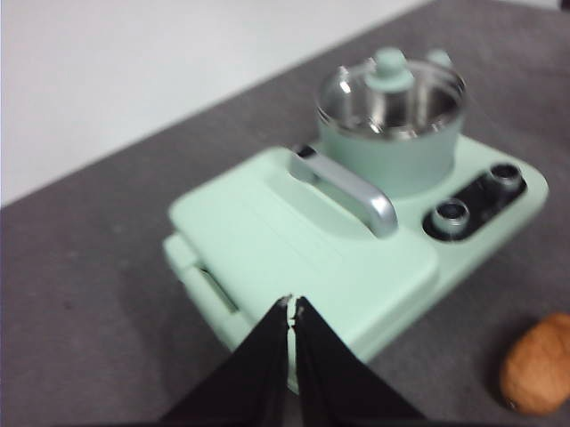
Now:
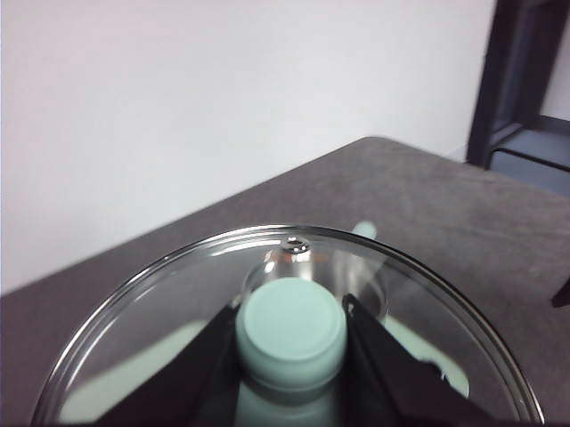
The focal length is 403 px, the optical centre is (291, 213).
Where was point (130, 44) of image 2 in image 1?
out of view
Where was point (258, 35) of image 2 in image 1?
out of view
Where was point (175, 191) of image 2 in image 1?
[245, 56]
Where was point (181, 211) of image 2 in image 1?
[252, 78]
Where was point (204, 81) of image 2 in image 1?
out of view
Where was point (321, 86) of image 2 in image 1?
out of view
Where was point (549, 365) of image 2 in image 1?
out of view
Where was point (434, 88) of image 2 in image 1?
out of view
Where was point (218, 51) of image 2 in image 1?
out of view
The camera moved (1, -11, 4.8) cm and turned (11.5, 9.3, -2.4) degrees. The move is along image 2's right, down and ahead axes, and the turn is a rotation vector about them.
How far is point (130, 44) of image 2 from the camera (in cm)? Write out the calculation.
Same point in image 1: out of view, so can't triangulate
Depth ≈ 60.2 cm
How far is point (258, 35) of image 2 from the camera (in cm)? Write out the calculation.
Same point in image 1: out of view, so can't triangulate
Depth ≈ 74.5 cm
